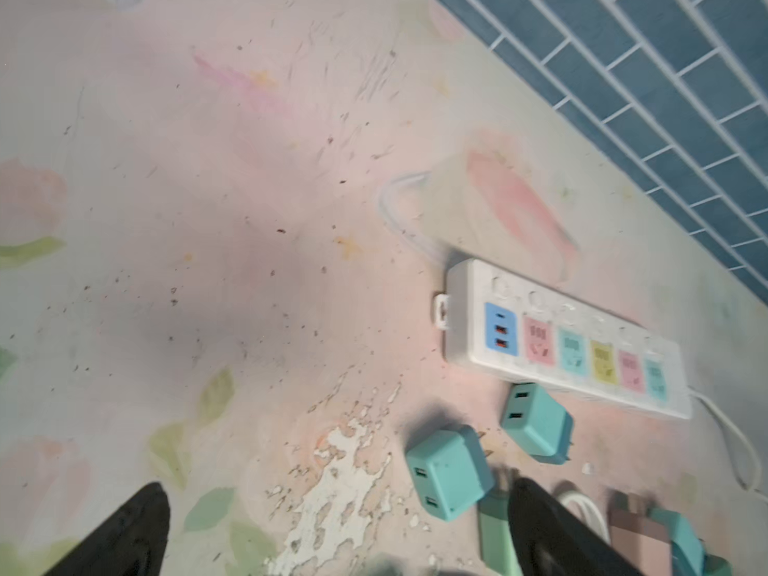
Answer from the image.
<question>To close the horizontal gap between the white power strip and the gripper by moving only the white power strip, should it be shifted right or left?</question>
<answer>Left</answer>
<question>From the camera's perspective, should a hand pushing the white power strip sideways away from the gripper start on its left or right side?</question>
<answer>Left</answer>
